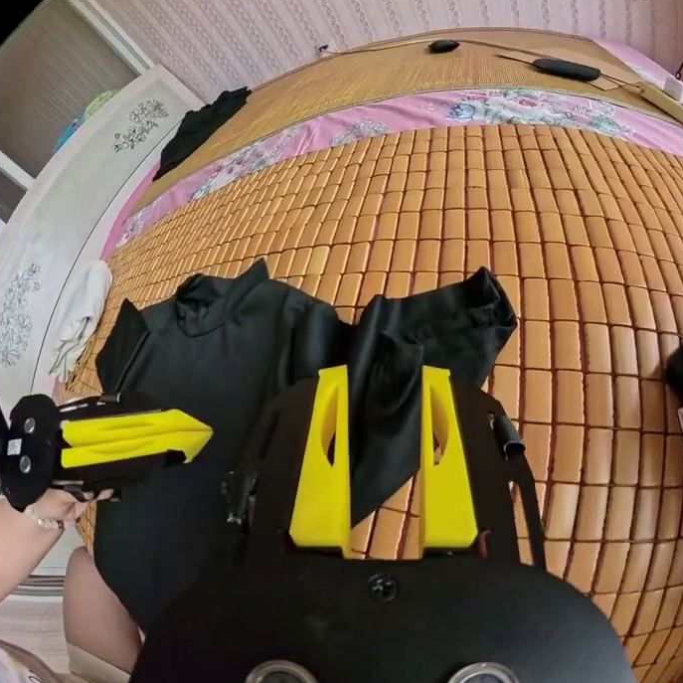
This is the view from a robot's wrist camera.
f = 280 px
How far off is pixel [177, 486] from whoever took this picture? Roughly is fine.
0.24m or so.
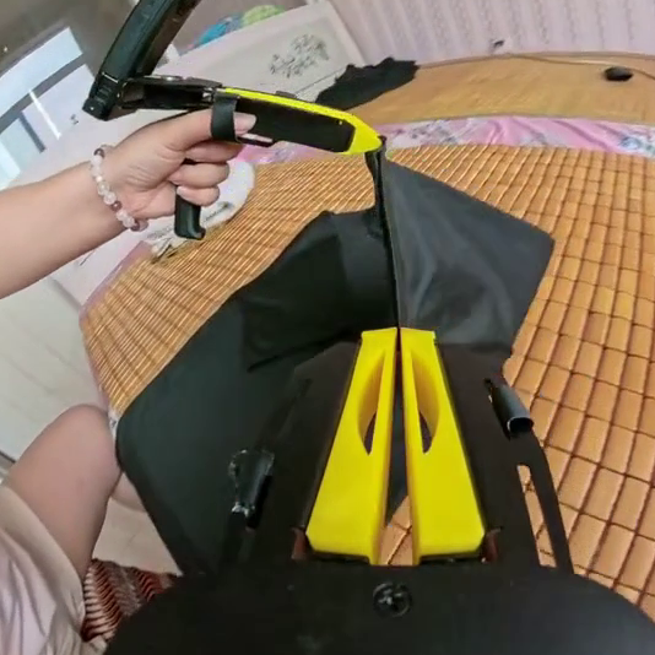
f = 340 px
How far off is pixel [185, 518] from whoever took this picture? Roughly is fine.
0.32m or so.
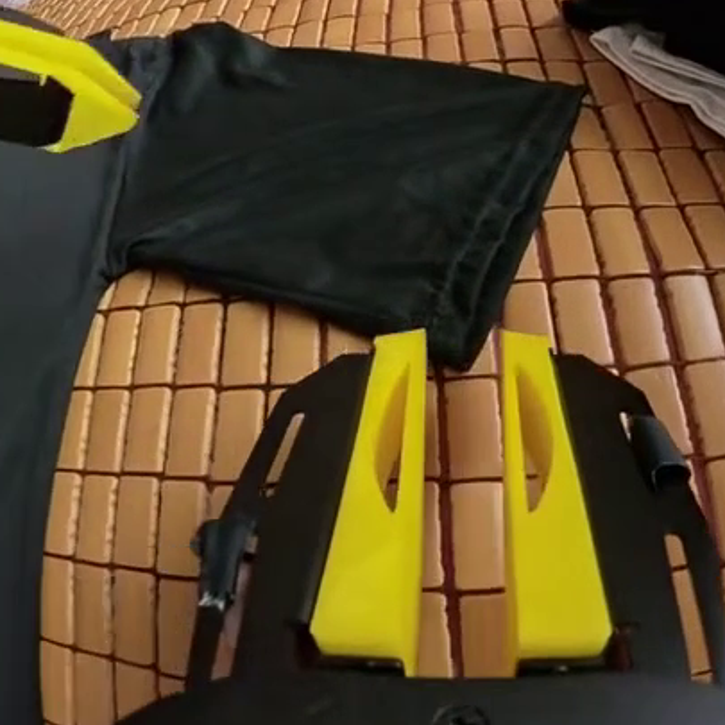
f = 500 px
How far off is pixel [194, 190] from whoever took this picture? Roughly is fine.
0.23m or so.
